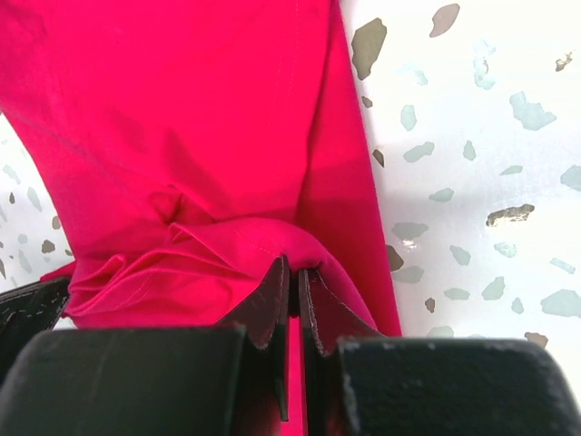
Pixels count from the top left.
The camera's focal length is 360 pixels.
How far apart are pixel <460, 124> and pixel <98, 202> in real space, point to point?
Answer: About 22.5 centimetres.
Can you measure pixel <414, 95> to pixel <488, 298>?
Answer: About 10.5 centimetres.
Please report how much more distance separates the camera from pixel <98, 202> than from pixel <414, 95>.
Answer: About 8.1 centimetres.
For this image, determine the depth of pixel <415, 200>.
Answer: About 17.4 centimetres.
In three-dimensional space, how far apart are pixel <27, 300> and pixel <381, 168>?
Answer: About 23.1 centimetres.
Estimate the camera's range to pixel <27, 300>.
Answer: About 22.4 centimetres.
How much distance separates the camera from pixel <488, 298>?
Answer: About 17.6 centimetres.
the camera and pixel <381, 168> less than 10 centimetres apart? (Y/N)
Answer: N.
